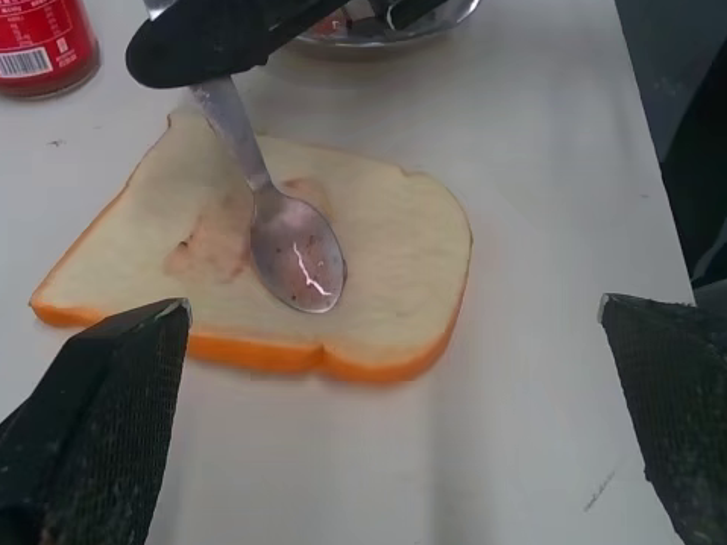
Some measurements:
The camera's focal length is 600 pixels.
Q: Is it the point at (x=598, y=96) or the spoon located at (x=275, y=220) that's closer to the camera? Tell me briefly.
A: Closer: the spoon located at (x=275, y=220)
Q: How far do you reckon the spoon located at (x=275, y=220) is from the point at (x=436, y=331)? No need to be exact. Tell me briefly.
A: Looks like 7 cm.
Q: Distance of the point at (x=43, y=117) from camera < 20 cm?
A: no
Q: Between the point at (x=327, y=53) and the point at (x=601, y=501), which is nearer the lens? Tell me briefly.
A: The point at (x=601, y=501), it seems.
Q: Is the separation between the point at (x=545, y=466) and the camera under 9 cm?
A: no
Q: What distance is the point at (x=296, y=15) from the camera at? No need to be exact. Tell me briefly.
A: Somewhere near 17 cm.
